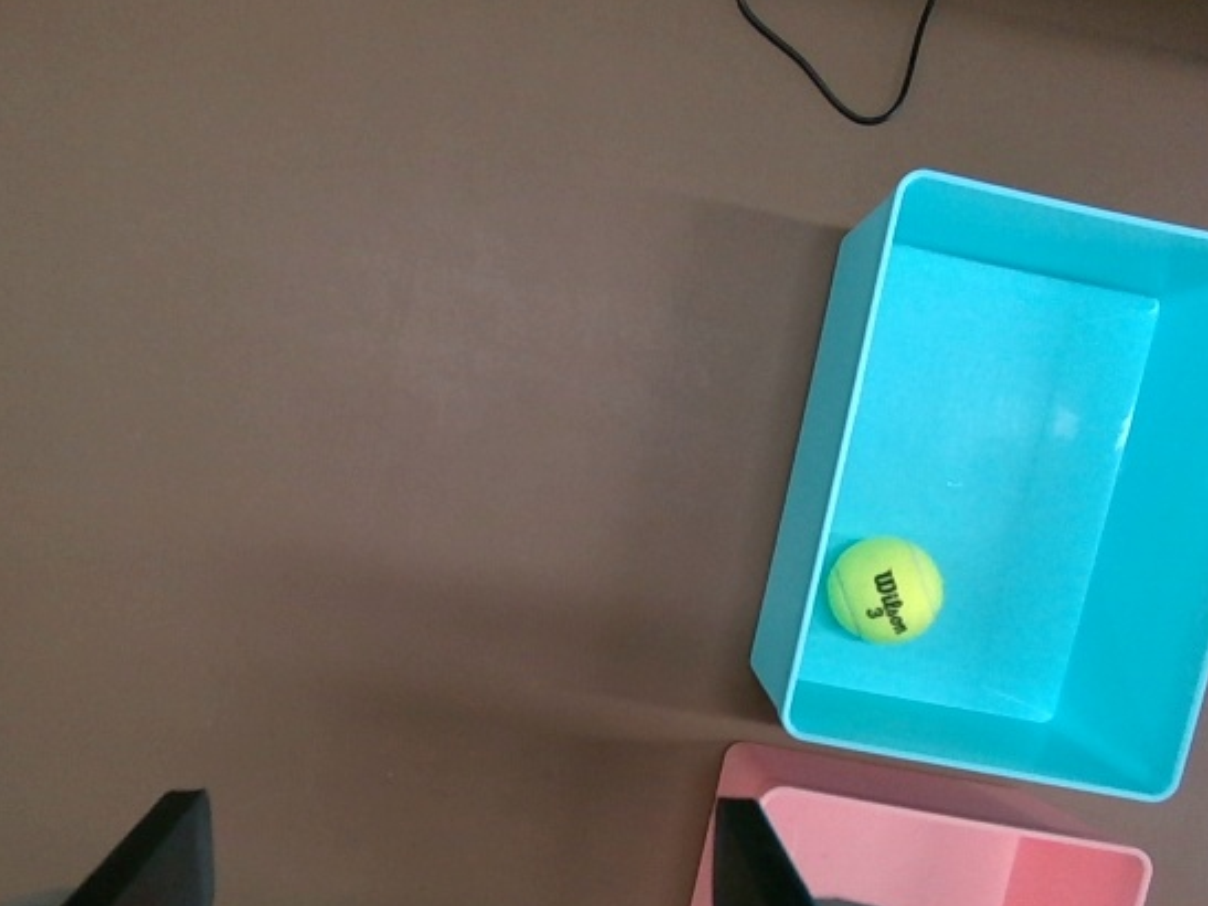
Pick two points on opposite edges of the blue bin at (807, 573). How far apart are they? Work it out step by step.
Real size ≈ 32.0 cm
Edges: (958, 768), (1081, 207)
Apparent size = √((1081 − 958)² + (768 − 207)²) = 574 px
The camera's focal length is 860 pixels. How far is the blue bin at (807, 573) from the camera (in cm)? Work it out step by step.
Distance from the camera = focal length × real size ÷ apparent size = 860 × 32.0 ÷ 574 = 47.9 cm
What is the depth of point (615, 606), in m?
0.57
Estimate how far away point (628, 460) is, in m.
0.56
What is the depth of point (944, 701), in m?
0.58
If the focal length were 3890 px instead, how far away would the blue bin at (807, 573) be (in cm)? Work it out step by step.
Distance from the camera = focal length × real size ÷ apparent size = 3890 × 32.0 ÷ 574 = 216.9 cm
